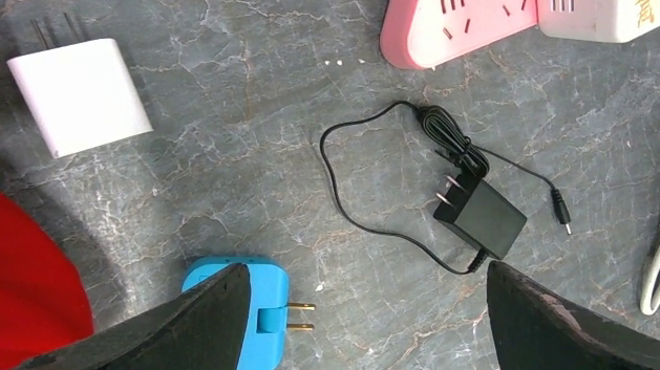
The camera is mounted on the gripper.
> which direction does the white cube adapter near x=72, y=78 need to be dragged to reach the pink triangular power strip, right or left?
right
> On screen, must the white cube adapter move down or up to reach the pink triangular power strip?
up
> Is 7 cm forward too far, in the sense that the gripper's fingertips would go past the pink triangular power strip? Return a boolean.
false
